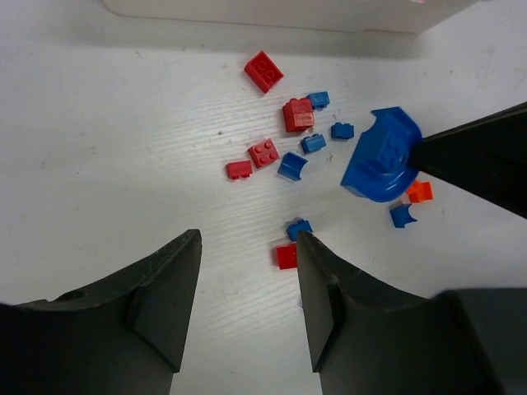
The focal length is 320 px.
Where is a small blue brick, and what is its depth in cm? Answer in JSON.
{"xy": [342, 131], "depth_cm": 24.8}
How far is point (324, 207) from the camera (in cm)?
24.7
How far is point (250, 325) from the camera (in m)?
0.22
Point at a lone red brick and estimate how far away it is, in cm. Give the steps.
Position in the image: (263, 72)
Edge pixels: (252, 58), (274, 85)
Span in the image = √((274 - 252)² + (85 - 58)²) = 35 px
True span ≈ 2.4 cm
Distance from the camera = focal length × true span / span in the image = 320 × 2.4 / 35 = 21.9 cm
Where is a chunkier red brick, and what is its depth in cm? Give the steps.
Position in the image: (298, 113)
Edge pixels: (295, 97), (301, 131)
Span in the image = √((301 - 295)² + (131 - 97)²) = 35 px
True span ≈ 2.4 cm
Distance from the camera = focal length × true span / span in the image = 320 × 2.4 / 35 = 21.9 cm
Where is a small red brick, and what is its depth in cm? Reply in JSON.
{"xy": [286, 257], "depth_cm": 22.4}
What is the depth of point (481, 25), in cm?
31.2
